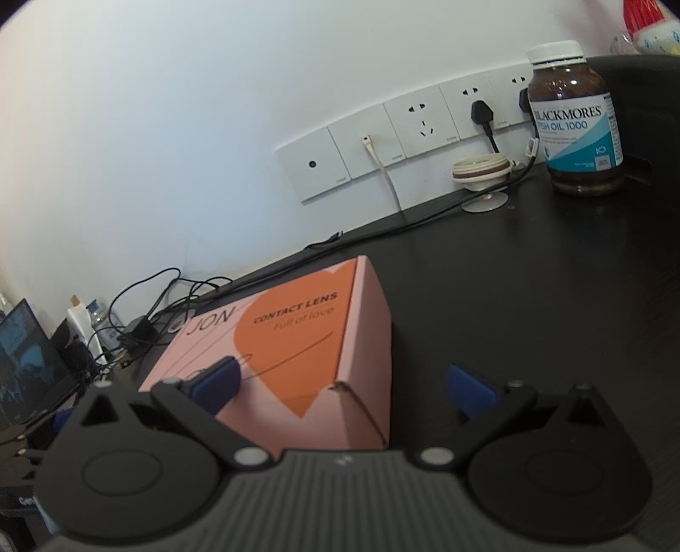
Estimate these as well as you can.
<question>If I'm looking through this camera, how far away is the brown bottle at 576,121 (cm)?</question>
<answer>20.1</answer>
<question>Which is nearer to us in this shot, pixel 422,248 or pixel 405,167?</question>
<answer>pixel 422,248</answer>
<question>depth of pixel 193,63
In cm, please.</question>
<answer>35.7</answer>
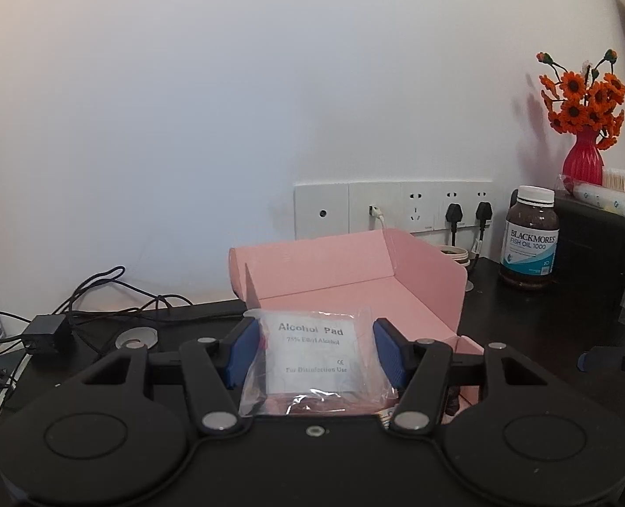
<question>If I'm looking through this camera, how far away is the pink box at 350,277 (cm)?</question>
<answer>34.1</answer>
<question>depth of pixel 574,240
In cm, please.</question>
<answer>43.1</answer>
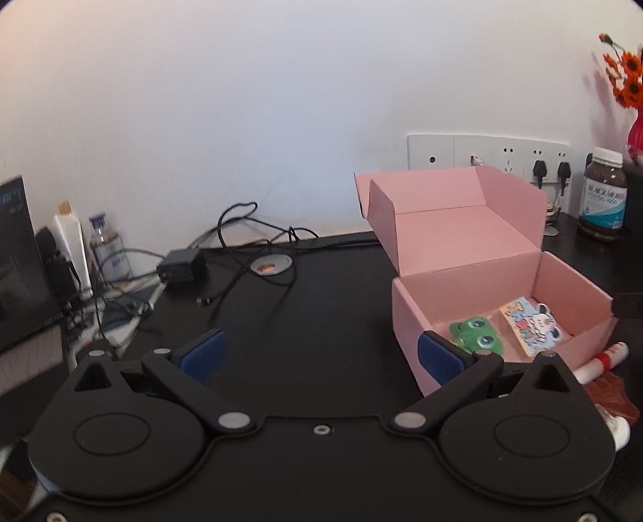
<question>If I'm looking through this camera, how far away is the cartoon sticker card at 531,324 (cm)?</question>
<answer>21.2</answer>
<question>depth of the green frog toy at 476,336
In cm, please.</question>
<answer>21.2</answer>
